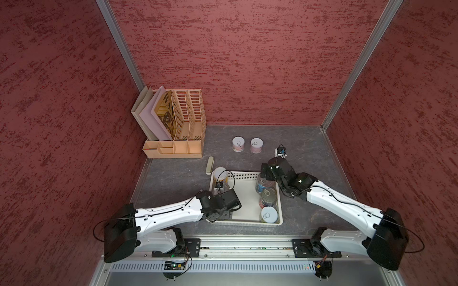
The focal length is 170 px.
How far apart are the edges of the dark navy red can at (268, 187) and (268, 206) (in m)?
0.083
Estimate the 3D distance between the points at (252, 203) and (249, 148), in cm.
34.6
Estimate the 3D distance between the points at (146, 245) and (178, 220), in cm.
13.7
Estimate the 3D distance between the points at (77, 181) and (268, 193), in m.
0.747
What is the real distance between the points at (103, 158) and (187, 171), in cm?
40.0
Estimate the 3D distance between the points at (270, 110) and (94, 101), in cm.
94.3
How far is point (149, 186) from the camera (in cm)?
93.9
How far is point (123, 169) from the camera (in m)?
0.874
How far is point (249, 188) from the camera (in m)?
0.949
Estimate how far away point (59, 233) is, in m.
0.555
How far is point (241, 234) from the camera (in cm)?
79.4
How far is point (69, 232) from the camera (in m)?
0.589
